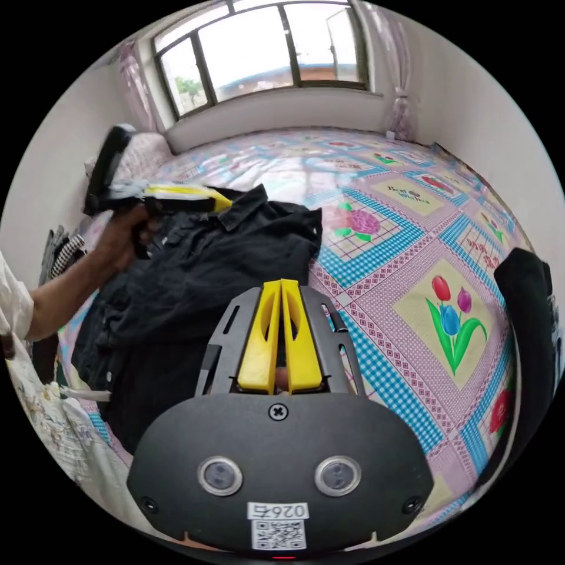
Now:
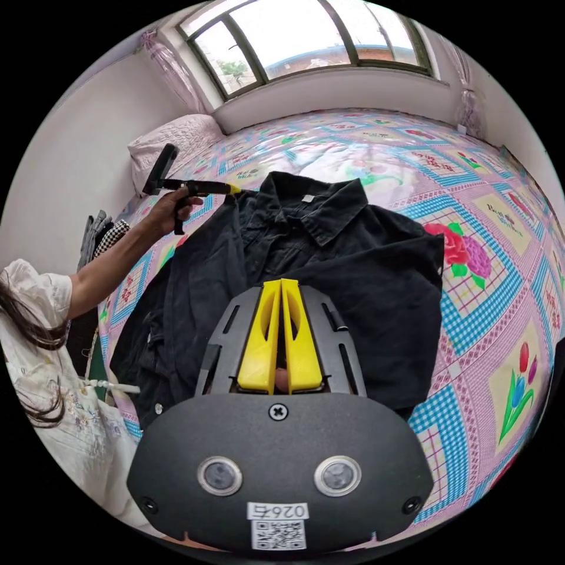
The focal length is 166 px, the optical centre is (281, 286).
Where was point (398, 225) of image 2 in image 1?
[290, 210]
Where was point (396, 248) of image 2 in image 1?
[282, 222]
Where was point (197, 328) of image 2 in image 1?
[142, 297]
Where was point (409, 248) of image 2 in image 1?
[292, 221]
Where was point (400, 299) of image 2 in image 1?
[283, 251]
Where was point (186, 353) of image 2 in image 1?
[133, 317]
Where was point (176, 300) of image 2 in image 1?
[127, 284]
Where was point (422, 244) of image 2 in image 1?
[303, 217]
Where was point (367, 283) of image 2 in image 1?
[259, 246]
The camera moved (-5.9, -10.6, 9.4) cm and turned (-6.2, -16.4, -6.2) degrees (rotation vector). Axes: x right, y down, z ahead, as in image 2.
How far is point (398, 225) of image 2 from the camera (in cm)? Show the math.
Same point in image 1: (290, 210)
Lens distortion: too large to triangulate
Depth ≈ 23.6 cm
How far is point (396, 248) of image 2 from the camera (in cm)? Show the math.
Same point in image 1: (282, 222)
Lens distortion: too large to triangulate
Depth ≈ 20.5 cm
